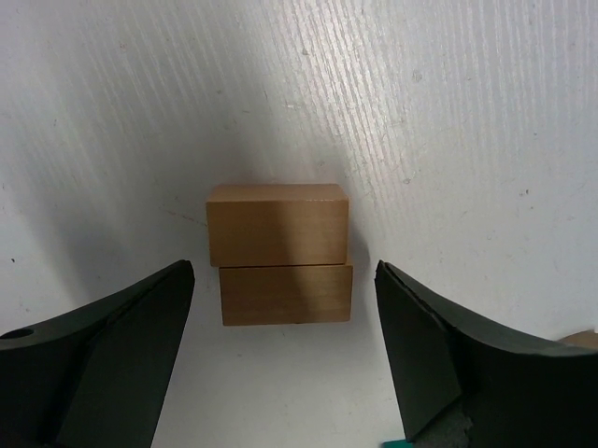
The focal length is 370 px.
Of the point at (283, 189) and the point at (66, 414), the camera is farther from the point at (283, 189).
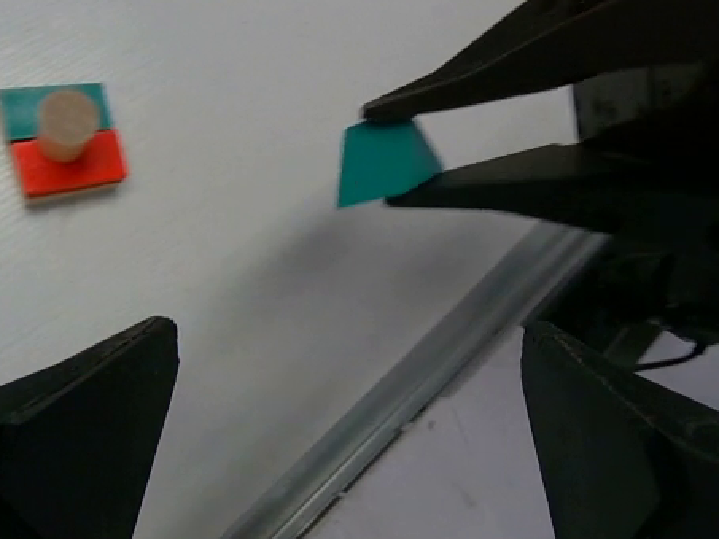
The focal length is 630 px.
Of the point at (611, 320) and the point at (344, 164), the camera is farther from the point at (611, 320).
